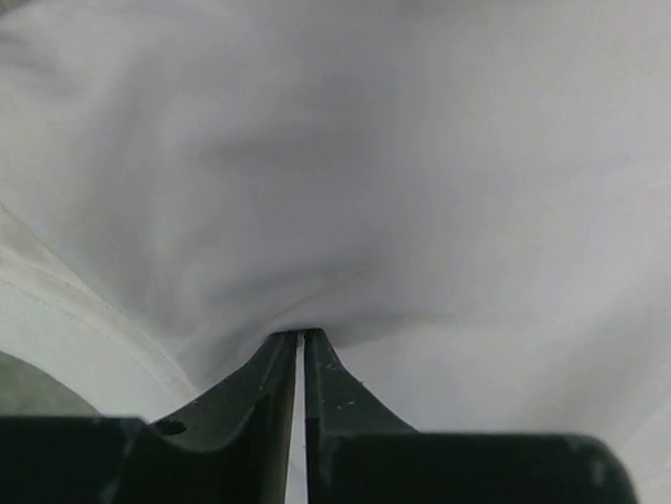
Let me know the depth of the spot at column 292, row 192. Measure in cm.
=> About 12.8 cm
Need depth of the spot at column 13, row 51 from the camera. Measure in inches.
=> About 4.2 in
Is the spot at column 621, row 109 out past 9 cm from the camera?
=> Yes
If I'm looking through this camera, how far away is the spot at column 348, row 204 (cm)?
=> About 13.2 cm
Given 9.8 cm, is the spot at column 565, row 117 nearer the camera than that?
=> No
